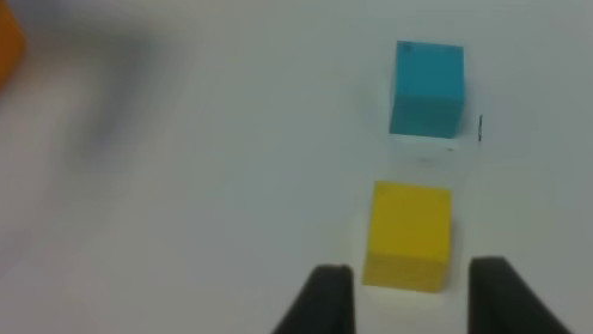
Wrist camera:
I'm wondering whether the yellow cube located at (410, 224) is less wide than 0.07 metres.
yes
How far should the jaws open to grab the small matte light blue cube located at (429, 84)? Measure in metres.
0.040 metres
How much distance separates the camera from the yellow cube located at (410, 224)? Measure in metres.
0.358 metres
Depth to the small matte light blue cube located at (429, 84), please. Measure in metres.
0.411 metres
